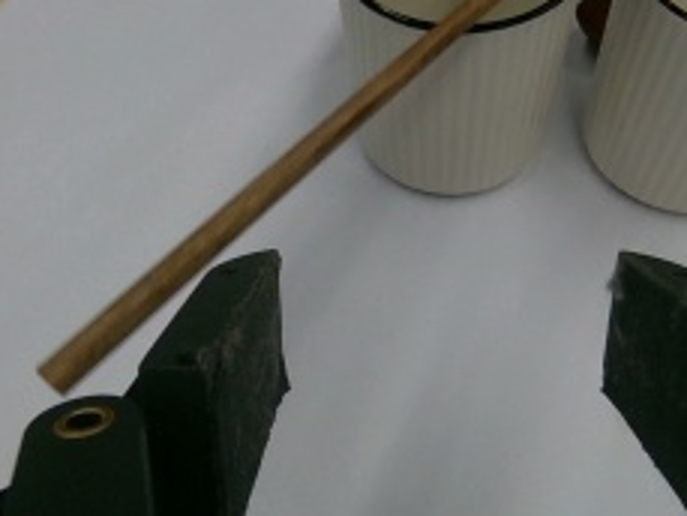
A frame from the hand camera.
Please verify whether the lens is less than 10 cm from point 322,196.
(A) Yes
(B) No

(B)

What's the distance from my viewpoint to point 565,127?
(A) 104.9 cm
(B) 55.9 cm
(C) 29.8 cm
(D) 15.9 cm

(C)

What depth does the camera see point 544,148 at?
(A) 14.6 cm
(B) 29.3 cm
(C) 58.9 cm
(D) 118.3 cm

(B)

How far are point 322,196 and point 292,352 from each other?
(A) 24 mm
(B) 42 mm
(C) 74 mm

(C)

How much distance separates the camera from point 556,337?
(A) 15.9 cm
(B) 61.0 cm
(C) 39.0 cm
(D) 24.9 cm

(D)

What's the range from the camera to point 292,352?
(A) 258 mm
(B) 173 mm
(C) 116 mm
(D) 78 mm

(A)

